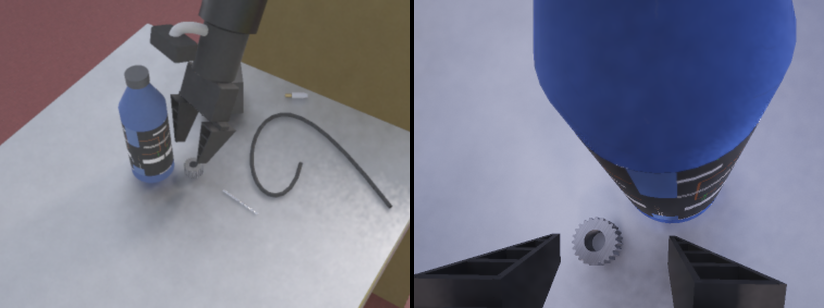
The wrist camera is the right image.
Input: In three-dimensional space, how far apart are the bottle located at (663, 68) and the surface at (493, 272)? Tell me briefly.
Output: My estimate is 3.6 in.
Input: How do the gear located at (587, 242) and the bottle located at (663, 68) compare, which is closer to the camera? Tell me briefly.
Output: the bottle
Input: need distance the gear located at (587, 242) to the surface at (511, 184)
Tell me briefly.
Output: That's roughly 2.8 in.
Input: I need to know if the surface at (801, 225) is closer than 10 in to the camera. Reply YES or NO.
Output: YES.
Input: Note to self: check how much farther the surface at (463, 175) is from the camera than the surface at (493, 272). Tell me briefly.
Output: By about 4.4 in.
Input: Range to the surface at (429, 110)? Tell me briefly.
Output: Its depth is about 9.4 in.
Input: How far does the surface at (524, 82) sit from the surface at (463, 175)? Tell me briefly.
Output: About 3.2 in, straight-line.
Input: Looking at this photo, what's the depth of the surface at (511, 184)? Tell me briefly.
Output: It's about 7.9 in away.
